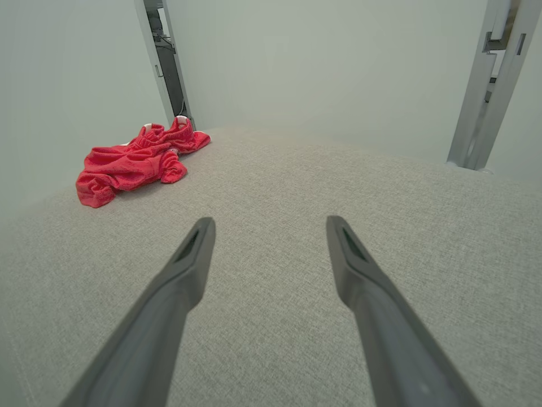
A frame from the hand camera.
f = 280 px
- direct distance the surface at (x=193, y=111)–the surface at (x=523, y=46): 1.066 metres
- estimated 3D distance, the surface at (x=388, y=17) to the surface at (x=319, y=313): 0.664 metres
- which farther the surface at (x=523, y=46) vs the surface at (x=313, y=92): The surface at (x=313, y=92)
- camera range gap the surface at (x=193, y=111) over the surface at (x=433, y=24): 0.636 metres
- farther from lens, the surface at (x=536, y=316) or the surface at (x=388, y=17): The surface at (x=388, y=17)
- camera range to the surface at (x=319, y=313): 0.201 metres
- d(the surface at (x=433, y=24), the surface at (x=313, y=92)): 0.322 metres
